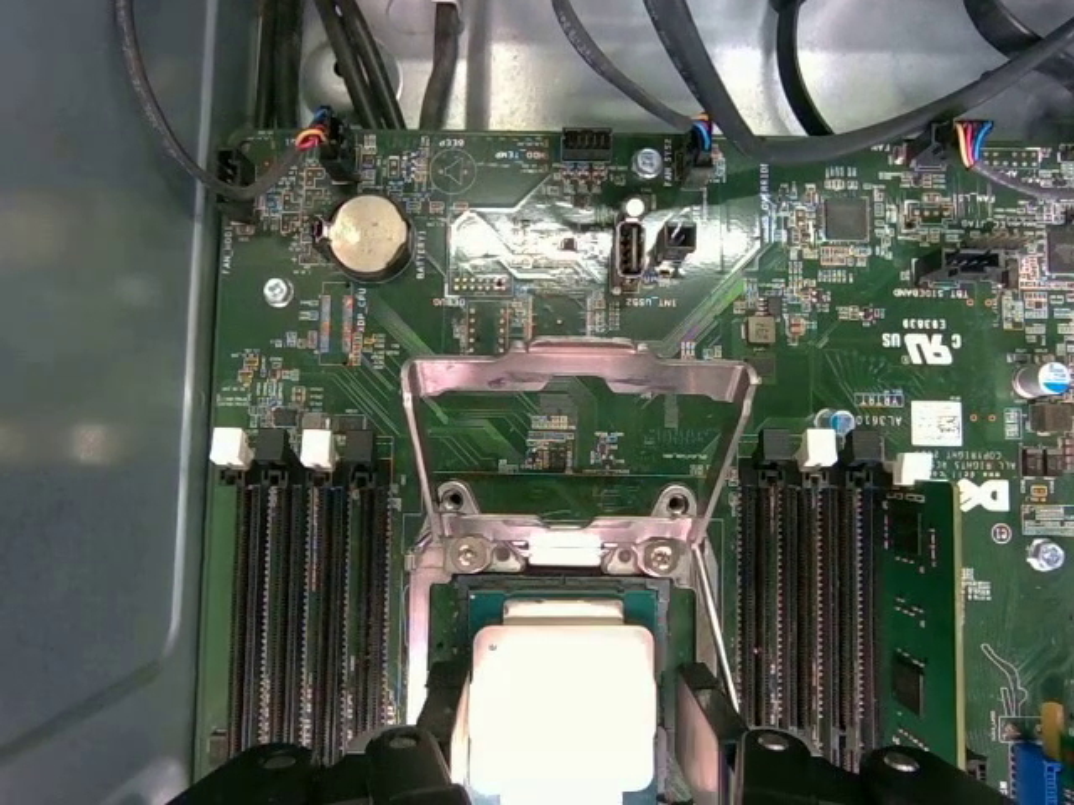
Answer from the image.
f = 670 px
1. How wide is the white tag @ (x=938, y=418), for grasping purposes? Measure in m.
0.013 m.
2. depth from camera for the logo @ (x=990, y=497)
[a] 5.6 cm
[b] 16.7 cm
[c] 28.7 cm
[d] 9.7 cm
[b] 16.7 cm
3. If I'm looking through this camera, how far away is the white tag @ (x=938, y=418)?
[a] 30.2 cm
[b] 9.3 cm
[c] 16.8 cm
[c] 16.8 cm
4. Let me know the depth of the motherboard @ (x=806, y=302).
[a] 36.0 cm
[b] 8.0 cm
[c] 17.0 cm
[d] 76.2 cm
[c] 17.0 cm
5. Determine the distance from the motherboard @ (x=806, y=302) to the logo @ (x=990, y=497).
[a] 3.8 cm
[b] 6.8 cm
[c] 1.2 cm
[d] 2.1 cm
[b] 6.8 cm
